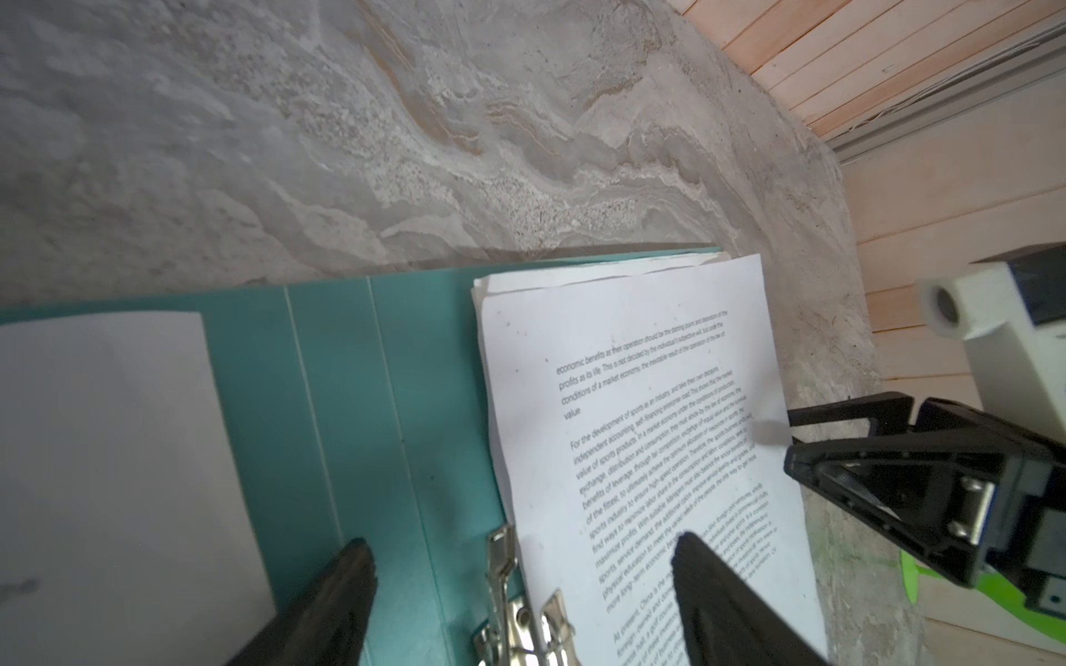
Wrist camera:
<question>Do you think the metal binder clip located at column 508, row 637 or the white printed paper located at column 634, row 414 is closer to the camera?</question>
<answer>metal binder clip</answer>
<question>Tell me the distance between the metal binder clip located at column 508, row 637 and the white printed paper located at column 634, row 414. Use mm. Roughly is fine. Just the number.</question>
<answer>93</answer>
